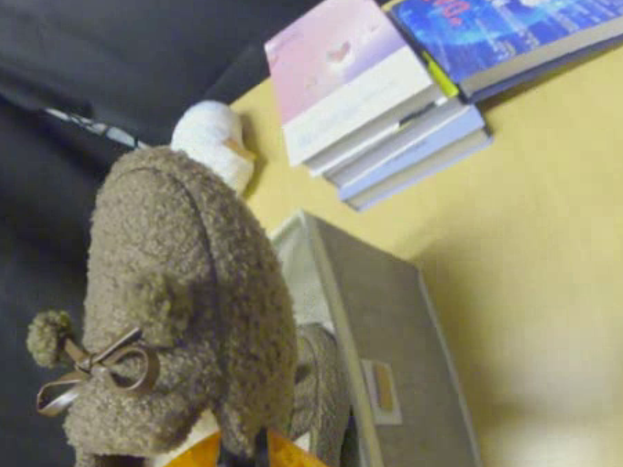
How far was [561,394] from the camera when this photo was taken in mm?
279

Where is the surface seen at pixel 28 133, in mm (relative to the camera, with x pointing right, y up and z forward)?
(-517, 228, 709)

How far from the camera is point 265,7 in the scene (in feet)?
2.275

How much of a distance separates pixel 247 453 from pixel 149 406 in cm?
3.3

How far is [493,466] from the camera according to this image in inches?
11.12

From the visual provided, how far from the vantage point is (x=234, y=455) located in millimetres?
115

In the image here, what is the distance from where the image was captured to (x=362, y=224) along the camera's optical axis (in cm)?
46.2

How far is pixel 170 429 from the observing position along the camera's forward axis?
113mm

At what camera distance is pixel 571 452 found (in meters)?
0.252

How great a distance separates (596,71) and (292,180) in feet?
1.263

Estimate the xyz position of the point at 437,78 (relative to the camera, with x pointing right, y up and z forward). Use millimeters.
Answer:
(116, 160, 377)

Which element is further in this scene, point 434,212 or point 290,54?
point 290,54

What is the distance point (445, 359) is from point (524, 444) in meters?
0.102

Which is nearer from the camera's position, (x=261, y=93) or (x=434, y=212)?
(x=434, y=212)

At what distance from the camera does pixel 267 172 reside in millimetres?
600

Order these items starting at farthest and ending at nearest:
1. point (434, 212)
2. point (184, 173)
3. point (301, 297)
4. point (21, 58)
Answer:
point (21, 58)
point (434, 212)
point (301, 297)
point (184, 173)

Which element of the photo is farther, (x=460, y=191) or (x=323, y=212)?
(x=323, y=212)

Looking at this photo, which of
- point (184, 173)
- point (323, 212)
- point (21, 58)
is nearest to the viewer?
point (184, 173)

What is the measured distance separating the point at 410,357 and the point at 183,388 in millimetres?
193

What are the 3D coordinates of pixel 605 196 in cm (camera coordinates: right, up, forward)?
(24.0, 3.9, 31.2)

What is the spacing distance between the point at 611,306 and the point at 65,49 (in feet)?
2.911

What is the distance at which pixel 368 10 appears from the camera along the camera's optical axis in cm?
44.5

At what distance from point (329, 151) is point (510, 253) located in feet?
0.621
